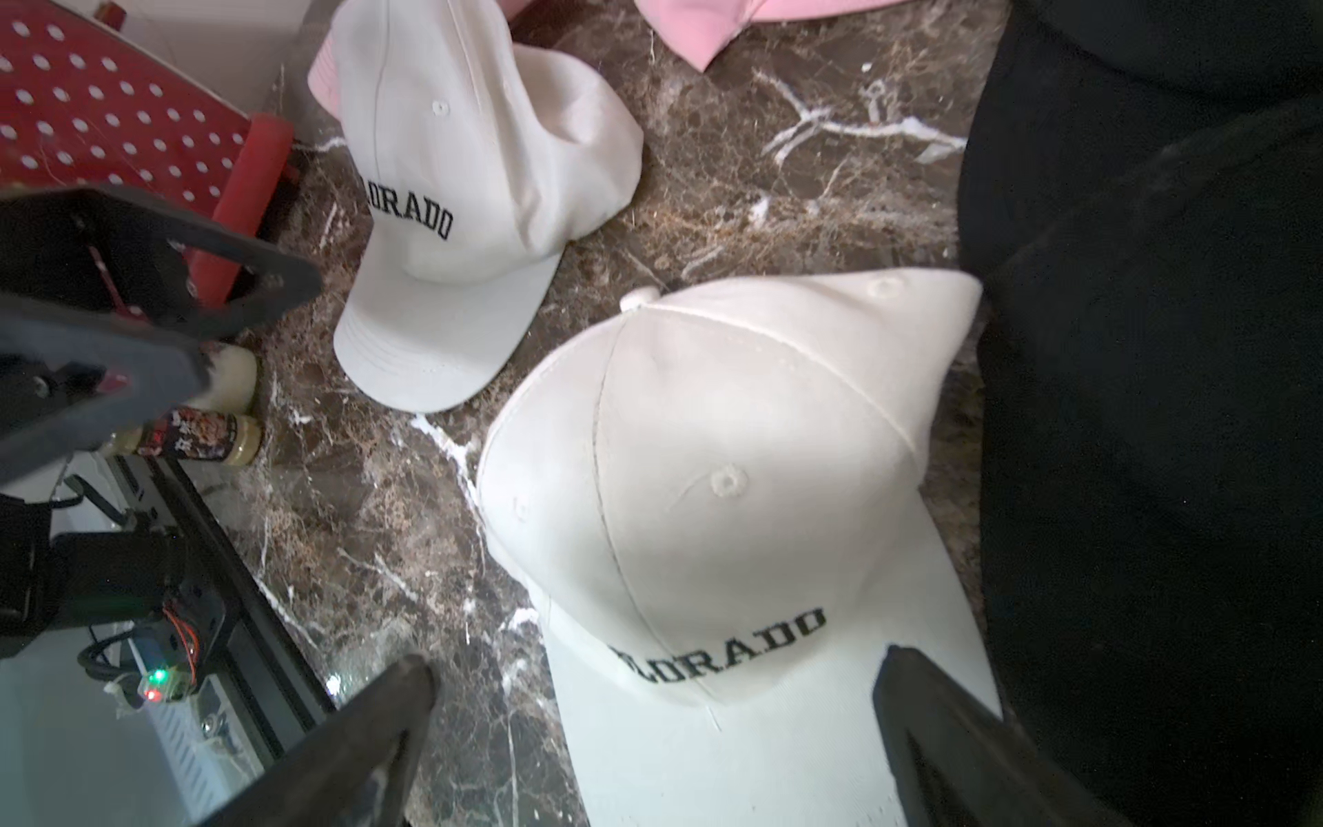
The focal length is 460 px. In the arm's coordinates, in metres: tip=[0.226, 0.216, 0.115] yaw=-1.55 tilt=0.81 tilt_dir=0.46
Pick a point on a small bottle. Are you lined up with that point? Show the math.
Small bottle: pixel (201, 429)
Where the gripper would land, going straight down: (709, 645)
Gap right in the image ≈ -0.397 m
Gap up in the image ≈ 0.093 m
Image right, in the arm's axes = (cos(yaw), sin(yaw)) = (cos(-1.55), sin(-1.55)) = (0.021, -1.000)
Image up, in the arm's axes = (-sin(yaw), cos(yaw)) = (1.000, 0.021)
Move = gap right × image right + gap up × image up = -0.397 × (0.021, -1.000) + 0.093 × (1.000, 0.021) = (0.085, 0.399) m
Target = tip + move = (0.226, 0.216) + (0.085, 0.399) = (0.311, 0.615) m
Length of the move = √(0.085² + 0.399²) = 0.408 m
Lined up (within 0.02 m)? 0.408 ≥ 0.02, so no
